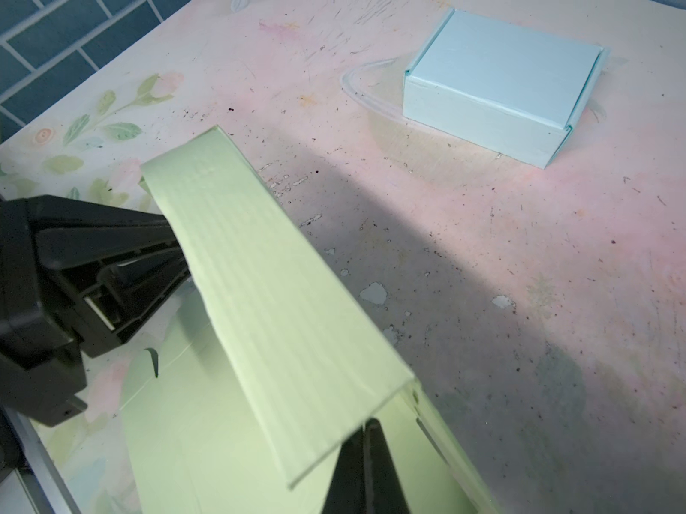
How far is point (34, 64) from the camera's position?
0.435 meters

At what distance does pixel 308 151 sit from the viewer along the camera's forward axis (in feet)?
1.034

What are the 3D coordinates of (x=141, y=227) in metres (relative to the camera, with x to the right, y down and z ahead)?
(-0.101, -0.013, 0.154)

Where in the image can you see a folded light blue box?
[502, 85]

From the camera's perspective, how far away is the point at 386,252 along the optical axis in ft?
0.839

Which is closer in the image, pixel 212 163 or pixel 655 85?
pixel 212 163

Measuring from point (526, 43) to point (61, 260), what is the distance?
1.226 ft

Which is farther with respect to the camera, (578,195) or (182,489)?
(578,195)

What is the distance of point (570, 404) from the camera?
0.189 metres

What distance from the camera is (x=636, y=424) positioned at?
17.8cm

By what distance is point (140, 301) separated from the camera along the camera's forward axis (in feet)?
0.559

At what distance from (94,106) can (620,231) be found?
59.5 centimetres

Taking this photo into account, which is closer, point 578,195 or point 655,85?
point 578,195

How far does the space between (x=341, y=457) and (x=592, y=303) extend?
0.238 metres

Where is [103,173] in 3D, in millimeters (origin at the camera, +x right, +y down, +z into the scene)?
(-268, -87, 348)

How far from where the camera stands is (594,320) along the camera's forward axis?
0.680ft

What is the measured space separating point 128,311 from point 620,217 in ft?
1.198

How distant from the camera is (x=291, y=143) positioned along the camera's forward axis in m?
0.324
